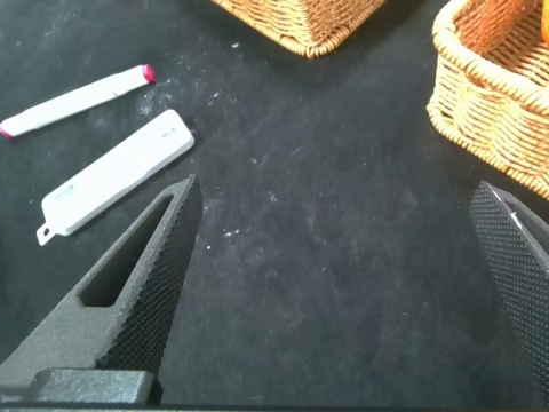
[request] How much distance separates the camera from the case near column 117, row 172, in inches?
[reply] 11.6 in
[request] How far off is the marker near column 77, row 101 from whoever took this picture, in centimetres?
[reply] 34.8 cm
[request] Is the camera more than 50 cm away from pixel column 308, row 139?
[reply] no
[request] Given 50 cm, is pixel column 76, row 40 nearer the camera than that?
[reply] yes
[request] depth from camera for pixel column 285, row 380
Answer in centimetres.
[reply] 20.5 cm
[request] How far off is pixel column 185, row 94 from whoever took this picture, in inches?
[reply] 12.8 in
